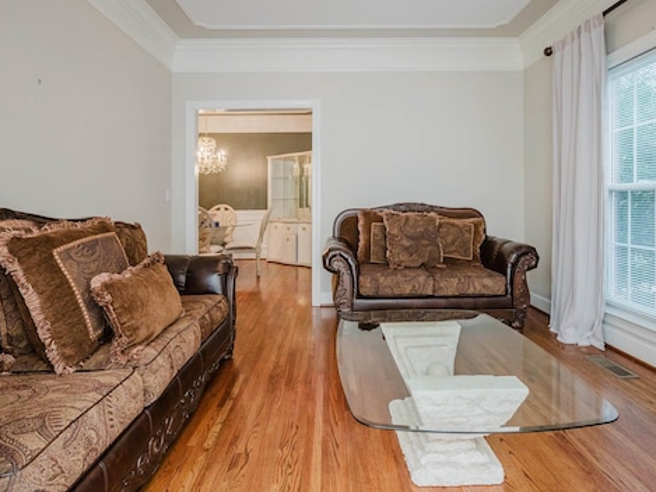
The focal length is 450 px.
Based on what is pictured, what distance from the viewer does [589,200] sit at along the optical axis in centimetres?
315

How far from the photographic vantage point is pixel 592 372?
2.66 m

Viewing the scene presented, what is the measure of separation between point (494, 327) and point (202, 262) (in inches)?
70.1

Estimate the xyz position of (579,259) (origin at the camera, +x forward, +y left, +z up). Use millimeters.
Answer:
(3197, -1838, -97)

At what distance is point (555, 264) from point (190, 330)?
9.44ft

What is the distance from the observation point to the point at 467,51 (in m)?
4.45

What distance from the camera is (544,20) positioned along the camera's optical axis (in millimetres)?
3863

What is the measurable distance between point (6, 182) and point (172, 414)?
1507 millimetres

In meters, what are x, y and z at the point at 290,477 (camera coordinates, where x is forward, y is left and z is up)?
(1.67, 0.14, -0.85)

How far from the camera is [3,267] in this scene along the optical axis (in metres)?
1.65

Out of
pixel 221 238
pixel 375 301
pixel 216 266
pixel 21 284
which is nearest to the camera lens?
pixel 21 284

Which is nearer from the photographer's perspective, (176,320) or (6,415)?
(6,415)

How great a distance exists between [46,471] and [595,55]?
3.73 meters

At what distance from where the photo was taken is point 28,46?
2.47 m

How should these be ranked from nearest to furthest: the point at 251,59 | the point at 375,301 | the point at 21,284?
the point at 21,284, the point at 375,301, the point at 251,59

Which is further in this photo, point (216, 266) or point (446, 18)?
point (446, 18)

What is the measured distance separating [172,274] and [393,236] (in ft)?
5.79

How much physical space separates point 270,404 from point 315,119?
3.12 m

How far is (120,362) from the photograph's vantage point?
1.62 metres

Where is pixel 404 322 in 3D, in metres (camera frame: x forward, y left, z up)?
(2.56, -0.44, -0.44)

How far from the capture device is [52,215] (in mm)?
2674

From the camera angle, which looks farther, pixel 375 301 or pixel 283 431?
pixel 375 301

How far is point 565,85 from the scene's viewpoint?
3.40m
